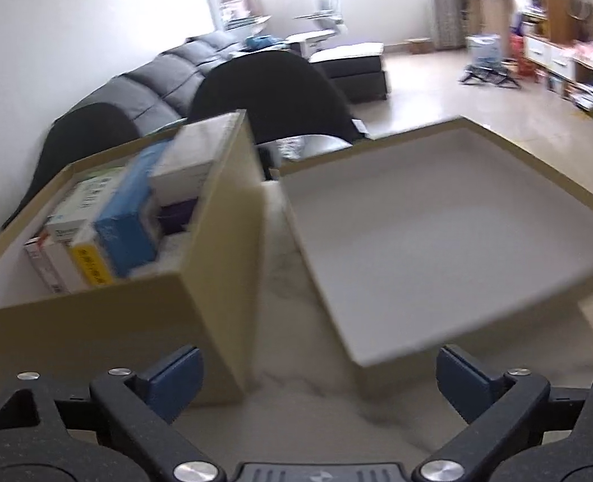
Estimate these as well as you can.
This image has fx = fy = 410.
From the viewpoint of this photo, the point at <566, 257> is 0.294 metres away.
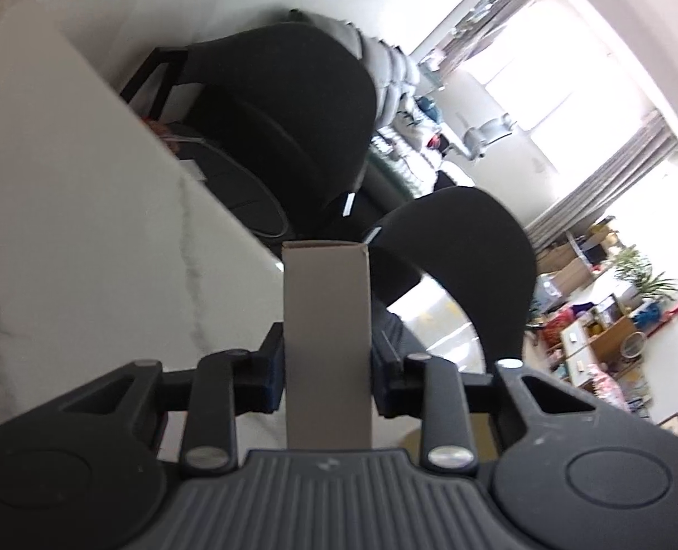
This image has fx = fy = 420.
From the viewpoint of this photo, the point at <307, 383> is 0.122 metres away.
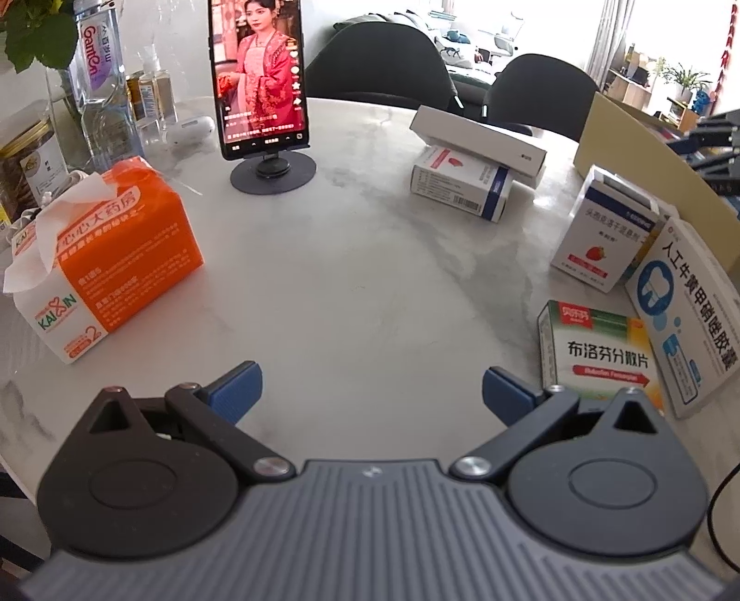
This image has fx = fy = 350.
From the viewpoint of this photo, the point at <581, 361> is 0.169 metres away.
